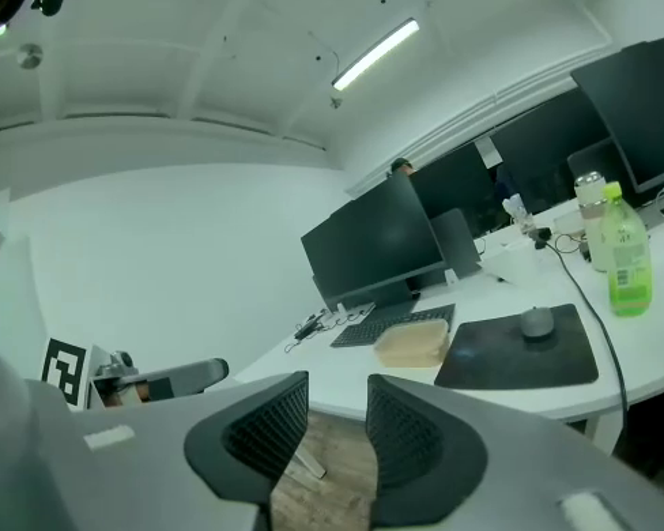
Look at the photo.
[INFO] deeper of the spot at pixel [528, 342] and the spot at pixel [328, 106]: the spot at pixel [328, 106]
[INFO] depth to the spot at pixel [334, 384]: 0.5 m
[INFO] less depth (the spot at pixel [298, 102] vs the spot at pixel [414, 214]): the spot at pixel [414, 214]
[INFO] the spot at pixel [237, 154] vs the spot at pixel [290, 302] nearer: the spot at pixel [290, 302]
